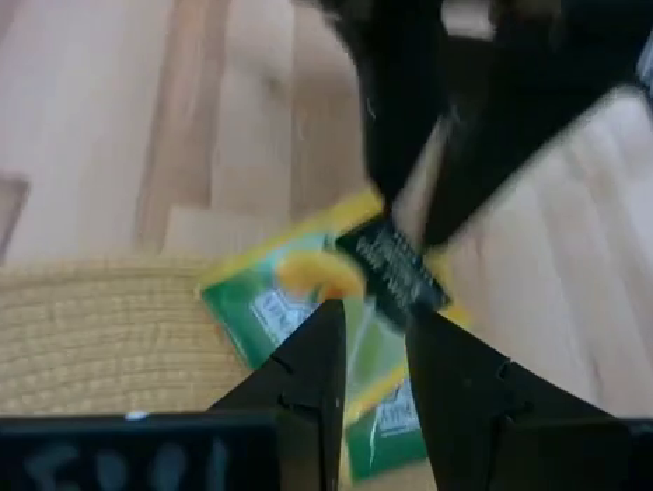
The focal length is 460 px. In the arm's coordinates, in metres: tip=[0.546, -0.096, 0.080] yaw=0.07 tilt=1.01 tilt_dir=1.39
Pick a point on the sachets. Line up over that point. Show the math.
Sachets: at (294, 289)
Going straight down, the gripper lands at: (313, 387)
Offset right in the picture ≈ -0.013 m
Offset up in the picture ≈ 0.025 m
Picture right, in the arm's axes = (cos(yaw), sin(yaw)) = (cos(0.07), sin(0.07)) = (0.998, 0.070)
Picture up, in the arm's axes = (-sin(yaw), cos(yaw)) = (-0.070, 0.998)
Move = offset right × picture right + offset up × picture up = -0.013 × (0.998, 0.070) + 0.025 × (-0.070, 0.998) = (-0.015, 0.024) m
Goal = tip + move = (0.546, -0.096) + (-0.015, 0.024) = (0.531, -0.072) m
Distance to move = √((-0.015)² + 0.024²) = 0.028 m
Already lined up (within 0.02 m)? 0.028 ≥ 0.02, so no
